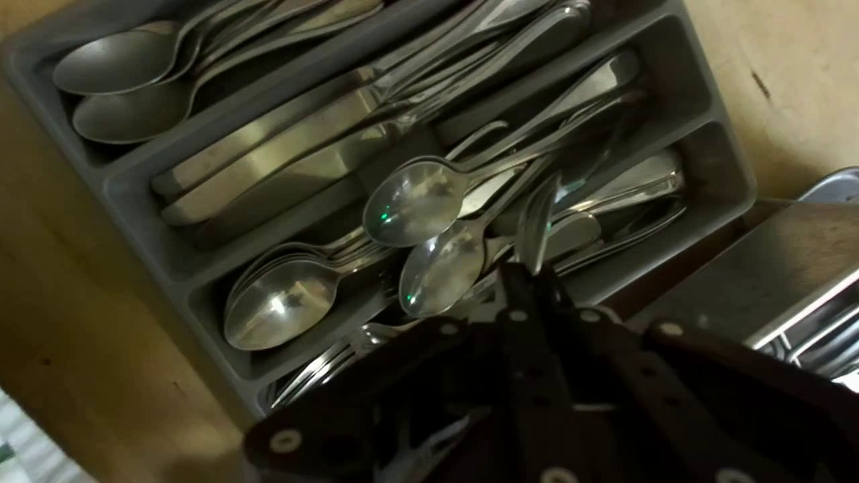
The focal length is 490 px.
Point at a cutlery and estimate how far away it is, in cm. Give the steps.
Position in the image: (332, 162)
Edge pixels: (353, 92), (386, 148)
Span in the image = sqrt((386 - 353)**2 + (148 - 92)**2) = 65 px
True span ~ 3.4 cm
Depth = focal length * true span / span in the image = 490 * 3.4 / 65 = 25.6 cm
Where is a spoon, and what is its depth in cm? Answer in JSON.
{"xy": [126, 118], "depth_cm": 23.9}
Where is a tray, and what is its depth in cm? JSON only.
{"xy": [642, 24], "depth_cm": 25.7}
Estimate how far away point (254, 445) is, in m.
0.083
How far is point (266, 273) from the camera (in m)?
0.262
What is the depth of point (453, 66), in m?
0.273
